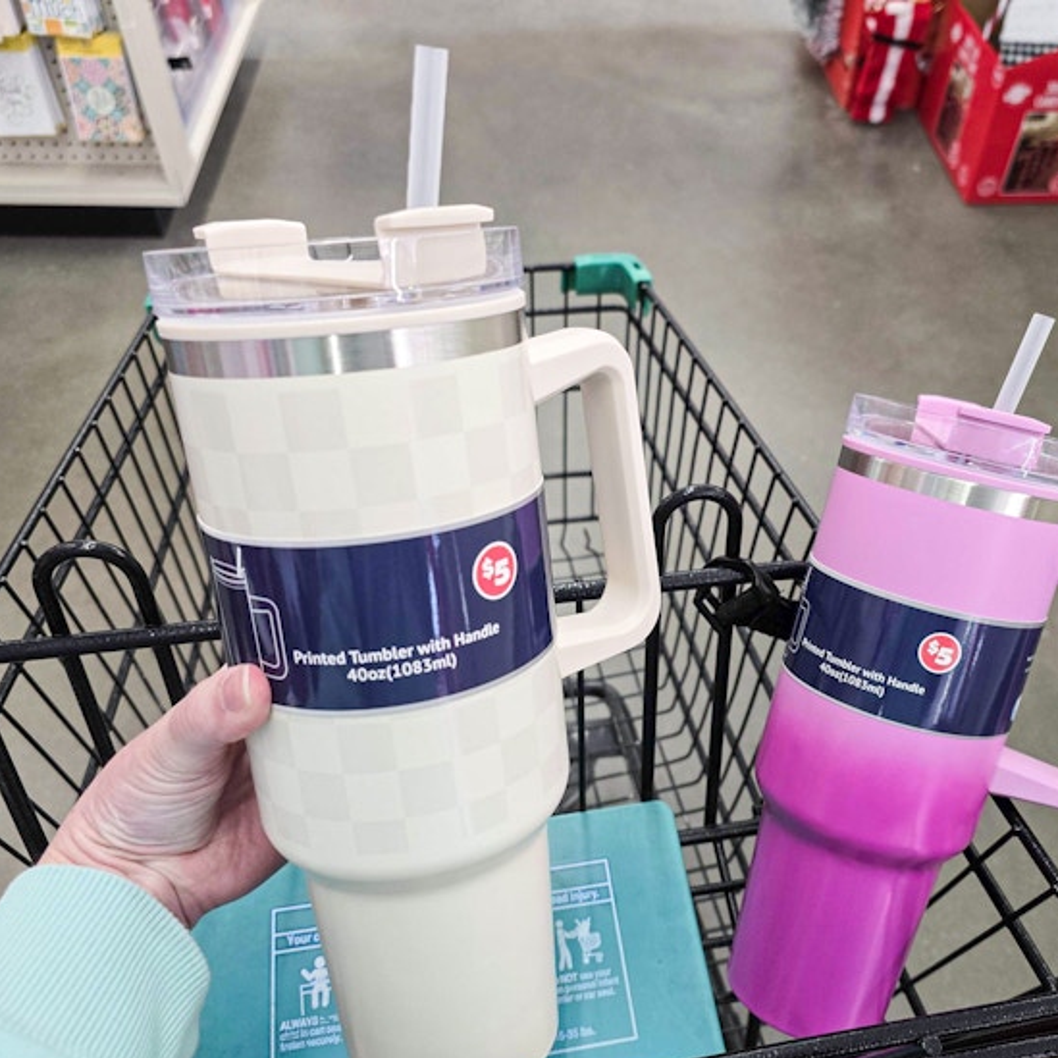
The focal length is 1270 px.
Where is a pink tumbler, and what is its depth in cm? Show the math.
Location: (922, 690)
Edges: (789, 1031), (1026, 419)
Apparent size = sqrt((1026 - 789)**2 + (1031 - 419)**2) = 656 px
Physical size ~ 24.6 cm
Distance = focal length * physical size / apparent size = 1270 * 24.6 / 656 = 47.6 cm
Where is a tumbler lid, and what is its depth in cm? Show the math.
Location: (340, 266)
Edges: (147, 278), (521, 255)
Apparent size = sqrt((521 - 147)**2 + (278 - 255)**2) = 375 px
Physical size ~ 11.1 cm
Distance = focal length * physical size / apparent size = 1270 * 11.1 / 375 = 37.6 cm
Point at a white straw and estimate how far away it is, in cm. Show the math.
Location: (426, 126)
Edges: (423, 207), (432, 49)
Apparent size = sqrt((432 - 423)**2 + (207 - 49)**2) = 158 px
Physical size ~ 5.4 cm
Distance = focal length * physical size / apparent size = 1270 * 5.4 / 158 = 43.4 cm
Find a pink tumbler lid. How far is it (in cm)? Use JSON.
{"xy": [972, 440], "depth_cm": 47.1}
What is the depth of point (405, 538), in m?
0.369
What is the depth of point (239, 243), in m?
0.378
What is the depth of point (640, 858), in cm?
59.7
